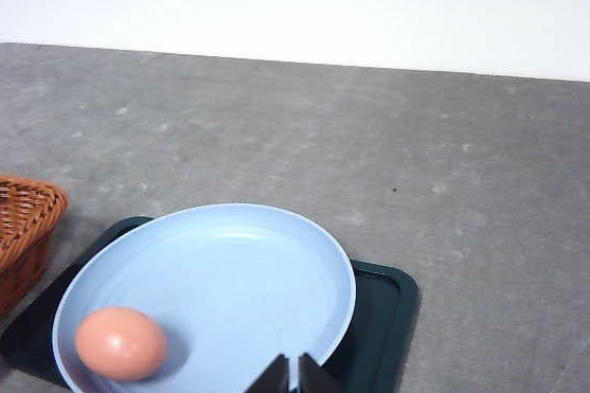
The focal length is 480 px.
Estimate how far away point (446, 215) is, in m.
0.423
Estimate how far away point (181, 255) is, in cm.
38.3
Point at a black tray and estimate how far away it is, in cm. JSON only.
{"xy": [365, 362], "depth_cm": 30.9}
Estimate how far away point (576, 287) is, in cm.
35.1
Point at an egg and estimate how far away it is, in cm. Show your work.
Position in the image: (121, 343)
Edges: (75, 343), (166, 343)
Apparent size = 166 - 75 = 91 px
Real size ≈ 5.3 cm
Distance from the camera = focal length · real size / apparent size = 480 · 5.3 / 91 = 28.0 cm
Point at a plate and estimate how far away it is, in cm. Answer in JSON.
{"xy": [246, 283], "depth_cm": 36.1}
